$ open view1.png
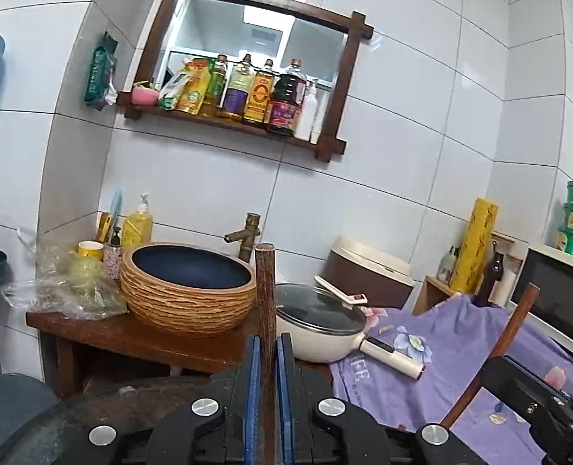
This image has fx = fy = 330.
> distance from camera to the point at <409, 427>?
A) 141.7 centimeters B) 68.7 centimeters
B) 68.7 centimeters
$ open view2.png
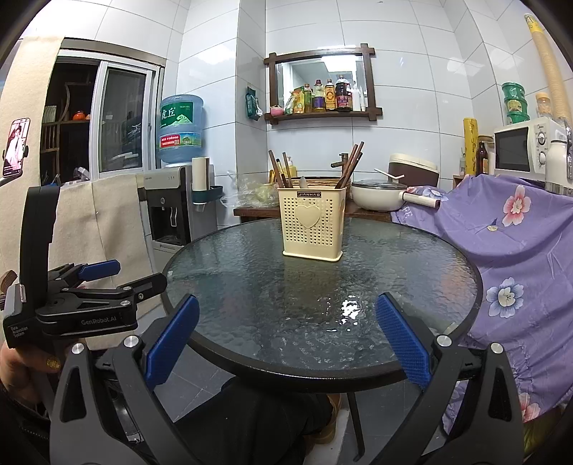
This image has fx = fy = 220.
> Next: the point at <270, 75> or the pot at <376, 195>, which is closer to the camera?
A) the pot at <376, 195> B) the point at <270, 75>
A) the pot at <376, 195>
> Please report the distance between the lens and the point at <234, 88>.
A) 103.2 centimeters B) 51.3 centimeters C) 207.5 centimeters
A) 103.2 centimeters
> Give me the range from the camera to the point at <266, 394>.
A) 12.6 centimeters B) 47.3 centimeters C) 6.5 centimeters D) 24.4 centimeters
D) 24.4 centimeters
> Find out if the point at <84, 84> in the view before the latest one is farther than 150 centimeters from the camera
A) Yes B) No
B) No
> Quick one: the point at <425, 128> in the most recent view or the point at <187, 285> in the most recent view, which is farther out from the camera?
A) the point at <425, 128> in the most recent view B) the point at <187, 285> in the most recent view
A) the point at <425, 128> in the most recent view
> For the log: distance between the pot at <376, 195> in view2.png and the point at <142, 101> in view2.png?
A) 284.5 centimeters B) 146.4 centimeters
B) 146.4 centimeters
